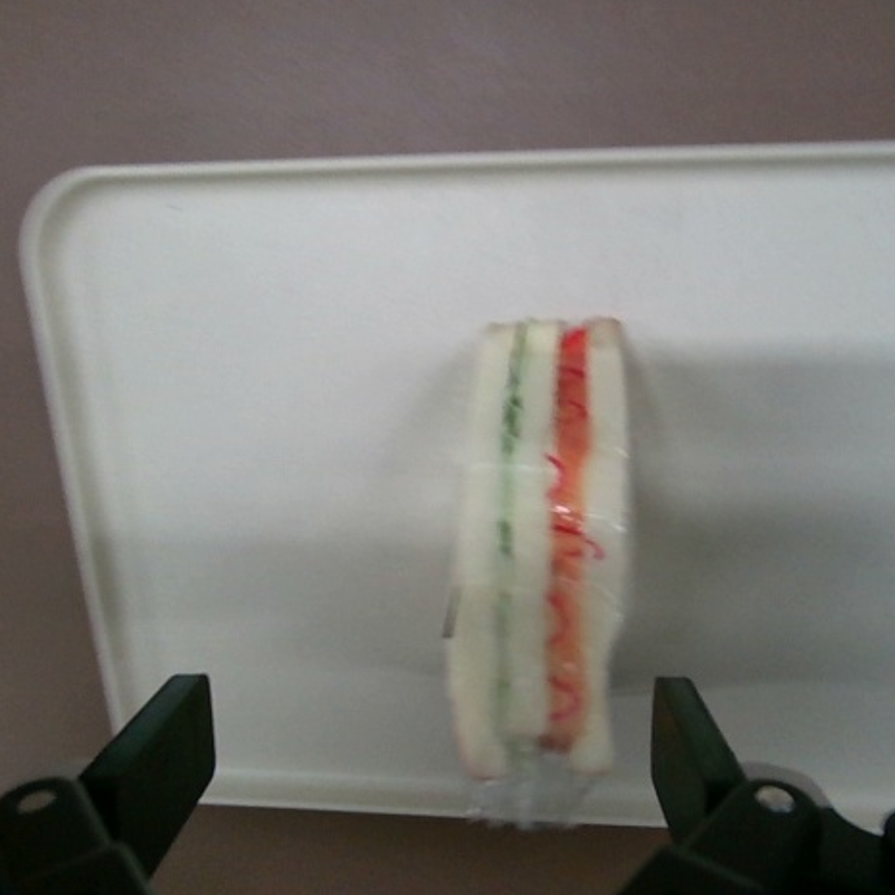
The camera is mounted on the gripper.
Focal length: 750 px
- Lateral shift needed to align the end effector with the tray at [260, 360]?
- left 7.5 cm
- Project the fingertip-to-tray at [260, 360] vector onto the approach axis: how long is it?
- approximately 12.9 cm
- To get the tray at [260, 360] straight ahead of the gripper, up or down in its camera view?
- up
